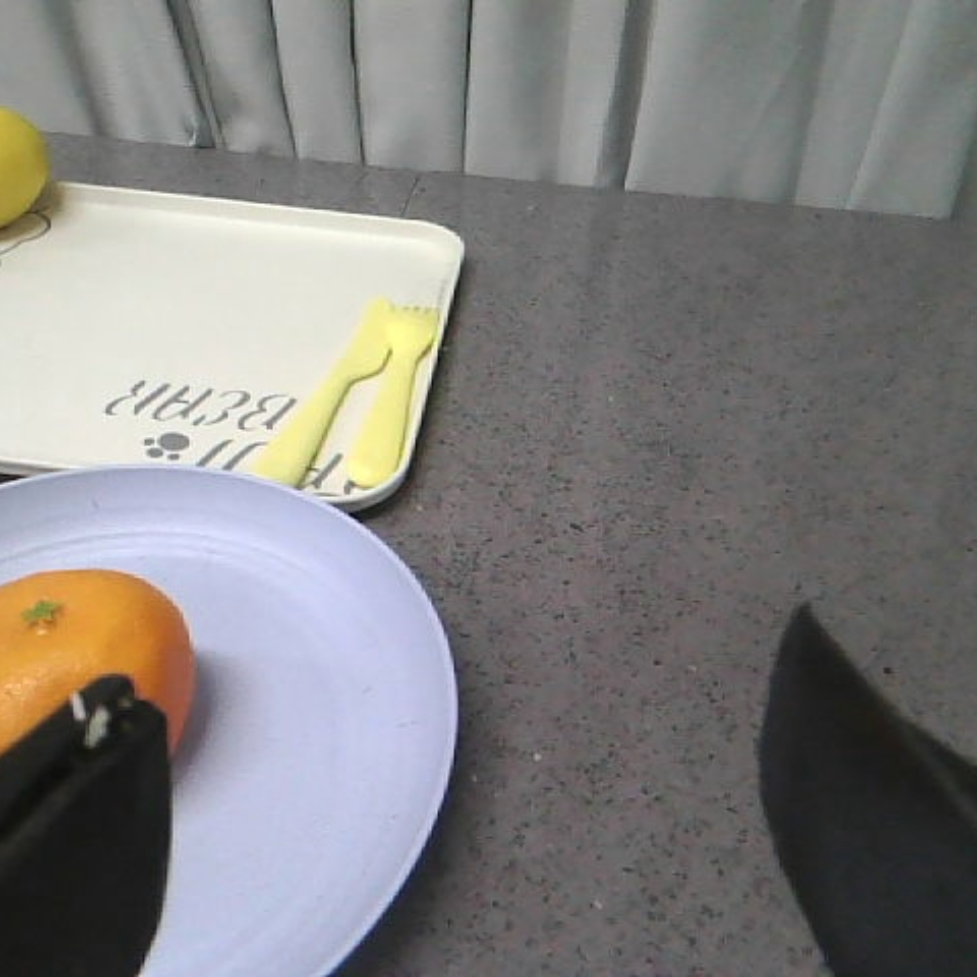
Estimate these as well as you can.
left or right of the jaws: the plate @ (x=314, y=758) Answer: left
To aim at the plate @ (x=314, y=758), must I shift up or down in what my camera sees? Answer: down
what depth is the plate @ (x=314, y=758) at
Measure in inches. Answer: about 13 inches
